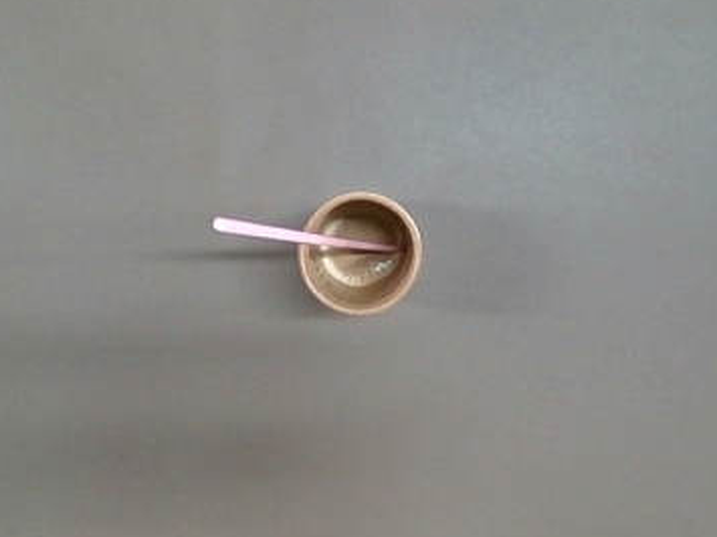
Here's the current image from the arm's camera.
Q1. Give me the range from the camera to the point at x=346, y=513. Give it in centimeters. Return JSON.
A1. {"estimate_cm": 66.0}

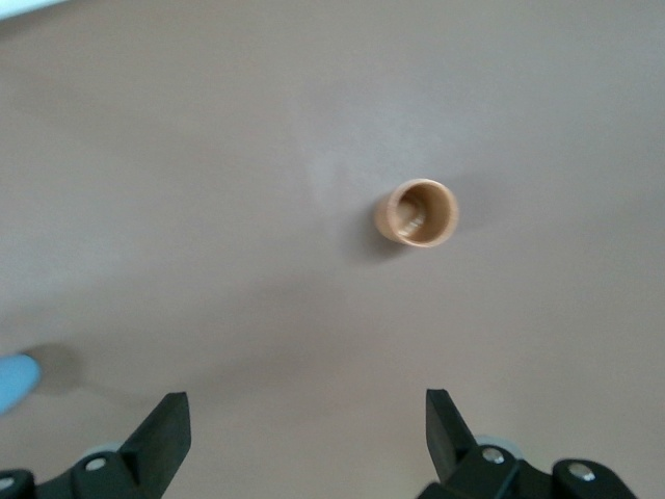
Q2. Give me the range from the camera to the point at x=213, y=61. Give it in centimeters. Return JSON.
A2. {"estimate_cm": 56.9}

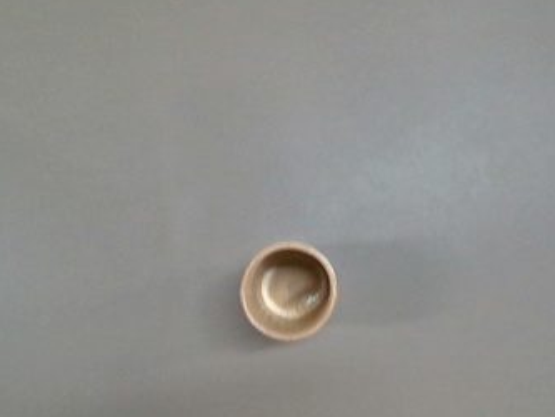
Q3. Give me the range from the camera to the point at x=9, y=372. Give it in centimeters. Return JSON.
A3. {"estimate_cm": 67.2}

